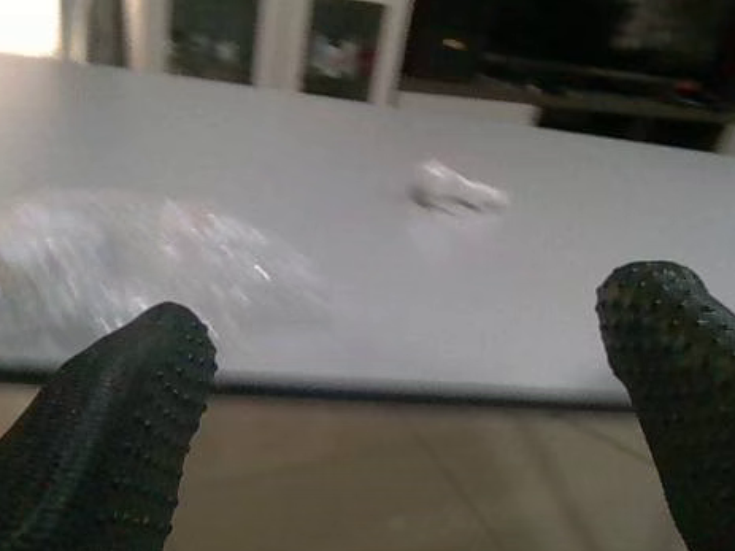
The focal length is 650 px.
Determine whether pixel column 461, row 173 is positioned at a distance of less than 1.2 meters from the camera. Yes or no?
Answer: Yes
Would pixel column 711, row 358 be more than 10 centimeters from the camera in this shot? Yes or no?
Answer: No
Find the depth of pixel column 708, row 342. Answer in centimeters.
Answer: About 7.9 centimeters
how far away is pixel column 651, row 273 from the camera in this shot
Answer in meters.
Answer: About 0.093 meters
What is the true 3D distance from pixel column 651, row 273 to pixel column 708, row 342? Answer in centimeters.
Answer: About 1.6 centimeters
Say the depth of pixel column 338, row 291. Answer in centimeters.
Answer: About 40.3 centimeters
